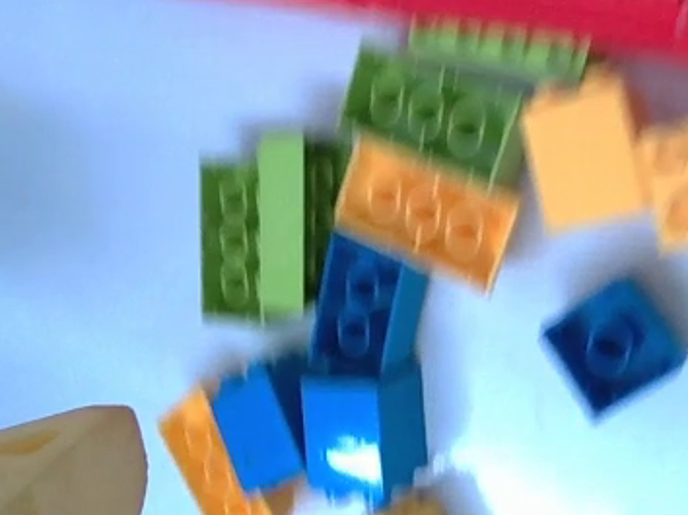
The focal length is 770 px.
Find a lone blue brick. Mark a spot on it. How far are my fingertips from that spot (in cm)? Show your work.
Where the fingertips would meet: at (454, 446), depth ≈ 9.4 cm
Lone blue brick: at (613, 339), depth ≈ 23.0 cm
Forward = object depth - fingertip depth = 23.0 - 9.4 = 13.6 cm
Right of the fingertips ≈ 5.0 cm
Down from the fingertips ≈ 1.6 cm
Total distance = sqrt(forward^2 + right^2 + down^2) = sqrt(13.6^2 + 5.0^2 + 1.6^2) = 14.6 cm
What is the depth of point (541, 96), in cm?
23.3
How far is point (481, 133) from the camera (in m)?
0.249
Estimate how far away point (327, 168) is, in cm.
28.3
